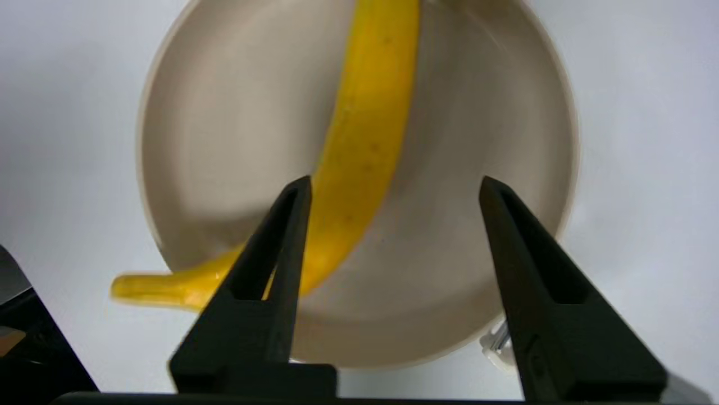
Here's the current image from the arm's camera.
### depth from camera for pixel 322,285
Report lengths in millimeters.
212

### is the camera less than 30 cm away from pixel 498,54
yes

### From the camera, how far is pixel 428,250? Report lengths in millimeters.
215

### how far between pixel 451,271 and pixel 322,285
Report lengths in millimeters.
76

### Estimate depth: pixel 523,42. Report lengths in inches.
8

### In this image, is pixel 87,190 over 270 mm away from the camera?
no

